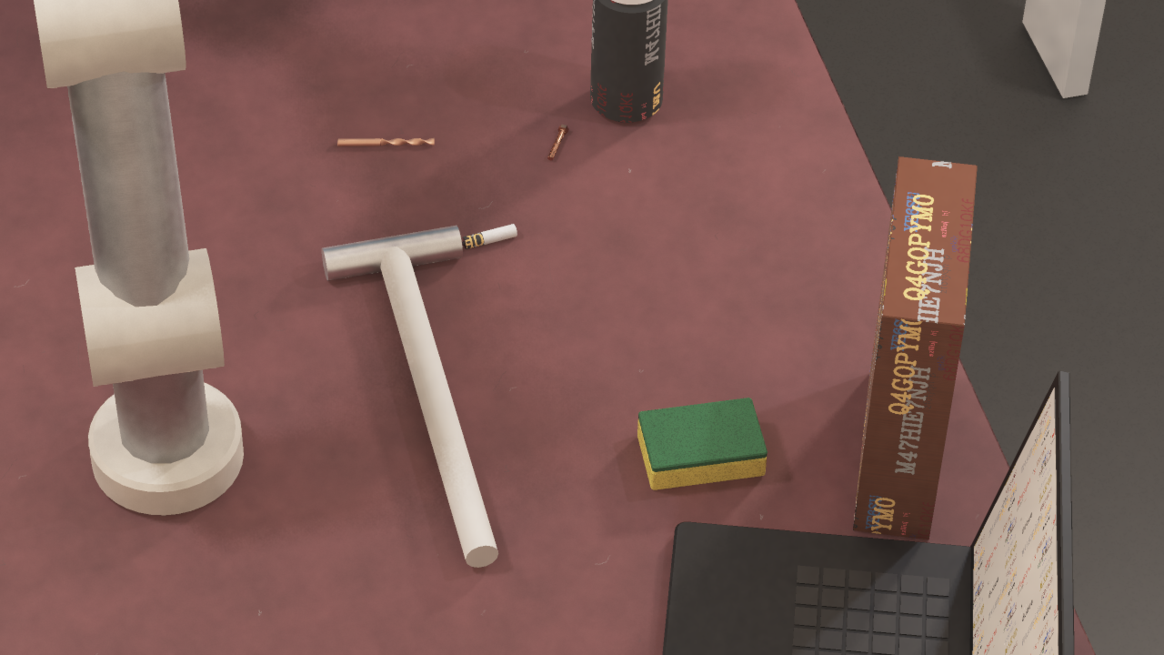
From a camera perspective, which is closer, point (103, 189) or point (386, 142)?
point (103, 189)

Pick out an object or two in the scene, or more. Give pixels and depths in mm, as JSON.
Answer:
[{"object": "sponge", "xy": [701, 443], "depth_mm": 2245}, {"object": "hammer", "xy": [426, 366], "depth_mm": 2296}]

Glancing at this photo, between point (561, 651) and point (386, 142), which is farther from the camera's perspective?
point (386, 142)

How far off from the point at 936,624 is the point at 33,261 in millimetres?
786

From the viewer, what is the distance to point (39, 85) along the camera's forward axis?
2.539 meters

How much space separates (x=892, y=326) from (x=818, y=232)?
387mm

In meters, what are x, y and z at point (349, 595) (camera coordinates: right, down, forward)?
(-0.170, 0.195, 2.177)

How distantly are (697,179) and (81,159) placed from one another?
1.988 feet

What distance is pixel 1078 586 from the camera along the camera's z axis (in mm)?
3379

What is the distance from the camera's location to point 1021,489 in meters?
2.086

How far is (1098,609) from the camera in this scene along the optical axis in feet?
11.018

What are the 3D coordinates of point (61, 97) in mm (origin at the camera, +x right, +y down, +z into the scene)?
(-441, -195, 2529)

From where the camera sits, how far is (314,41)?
2583 mm

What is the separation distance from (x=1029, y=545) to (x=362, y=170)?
0.716 metres

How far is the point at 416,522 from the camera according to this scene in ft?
7.296

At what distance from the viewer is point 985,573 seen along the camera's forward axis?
84.23 inches

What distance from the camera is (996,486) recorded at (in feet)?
7.408

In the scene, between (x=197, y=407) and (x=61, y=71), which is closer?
(x=61, y=71)
